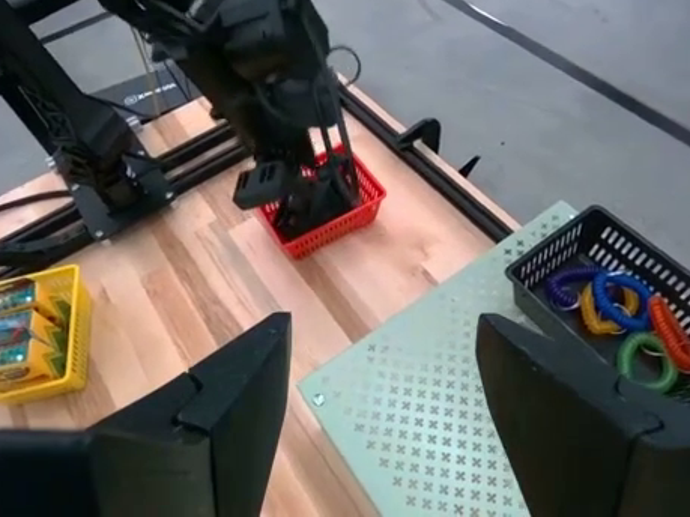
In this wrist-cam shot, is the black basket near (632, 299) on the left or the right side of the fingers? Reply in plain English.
To reach the black basket near (632, 299), the hand has to go right.
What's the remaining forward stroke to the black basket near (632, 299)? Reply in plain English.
The along-axis distance from the fingertips to the black basket near (632, 299) works out to 0.271 meters.
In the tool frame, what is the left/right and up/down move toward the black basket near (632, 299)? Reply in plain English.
In the end effector's frame, pointing the fingers straight at the black basket near (632, 299) calls for a shift of 0.235 meters to the right and 0.127 meters down.
